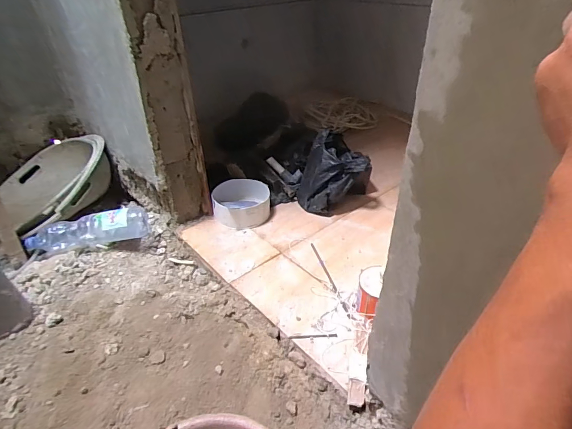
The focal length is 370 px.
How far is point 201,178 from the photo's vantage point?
1141 millimetres

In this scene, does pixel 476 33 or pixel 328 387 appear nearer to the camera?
pixel 476 33

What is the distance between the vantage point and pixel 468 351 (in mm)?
217

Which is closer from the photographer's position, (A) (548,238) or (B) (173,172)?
(A) (548,238)

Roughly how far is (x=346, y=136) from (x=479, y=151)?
4.716ft

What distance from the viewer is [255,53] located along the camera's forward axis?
2.11 metres

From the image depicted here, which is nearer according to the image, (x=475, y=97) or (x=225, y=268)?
(x=475, y=97)

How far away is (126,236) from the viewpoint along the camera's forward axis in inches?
42.95

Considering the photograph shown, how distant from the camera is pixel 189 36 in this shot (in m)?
1.81

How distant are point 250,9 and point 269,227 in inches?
58.82

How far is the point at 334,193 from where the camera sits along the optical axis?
1133 millimetres

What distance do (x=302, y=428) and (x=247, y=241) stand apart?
20.61 inches

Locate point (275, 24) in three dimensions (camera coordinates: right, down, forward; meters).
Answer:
(-0.061, -1.102, 2.145)

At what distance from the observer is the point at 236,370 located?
0.77 meters

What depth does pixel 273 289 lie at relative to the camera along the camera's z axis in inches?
35.56

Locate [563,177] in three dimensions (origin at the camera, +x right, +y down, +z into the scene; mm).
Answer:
(141, -19, 189)

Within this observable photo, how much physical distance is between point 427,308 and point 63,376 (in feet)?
2.51

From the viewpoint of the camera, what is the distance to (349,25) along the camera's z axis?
2.30 metres

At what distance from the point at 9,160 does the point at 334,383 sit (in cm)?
161.4

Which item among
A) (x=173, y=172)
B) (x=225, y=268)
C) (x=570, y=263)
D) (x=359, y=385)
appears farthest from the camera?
(x=173, y=172)

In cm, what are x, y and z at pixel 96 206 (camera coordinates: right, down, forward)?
(-69.6, -2.8, 135.9)

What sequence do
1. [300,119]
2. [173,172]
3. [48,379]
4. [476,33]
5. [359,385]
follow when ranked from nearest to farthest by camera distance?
[476,33], [359,385], [48,379], [173,172], [300,119]

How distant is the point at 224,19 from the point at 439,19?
1929 millimetres
